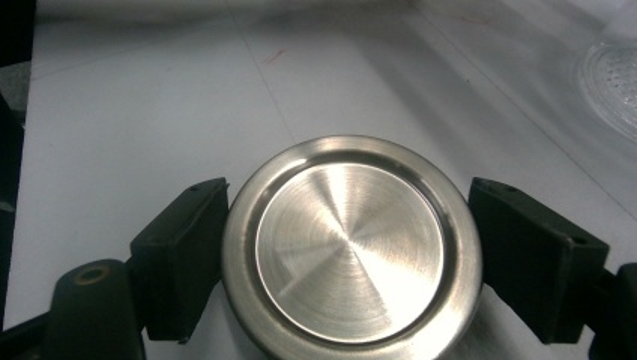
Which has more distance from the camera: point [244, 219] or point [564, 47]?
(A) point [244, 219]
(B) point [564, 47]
B
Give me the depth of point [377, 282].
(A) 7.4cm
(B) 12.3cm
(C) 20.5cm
A
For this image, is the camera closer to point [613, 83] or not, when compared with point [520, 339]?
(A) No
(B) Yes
A
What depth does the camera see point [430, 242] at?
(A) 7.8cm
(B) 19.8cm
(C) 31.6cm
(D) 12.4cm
A
